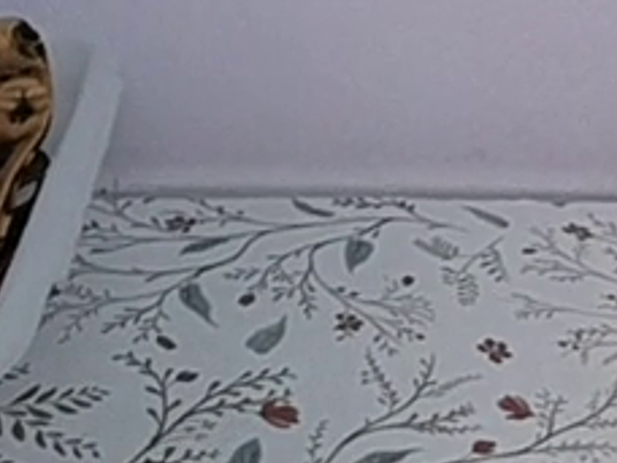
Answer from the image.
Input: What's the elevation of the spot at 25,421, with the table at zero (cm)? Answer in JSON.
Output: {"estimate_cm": 0.0}
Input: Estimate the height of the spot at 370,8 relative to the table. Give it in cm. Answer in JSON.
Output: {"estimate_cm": 10.3}
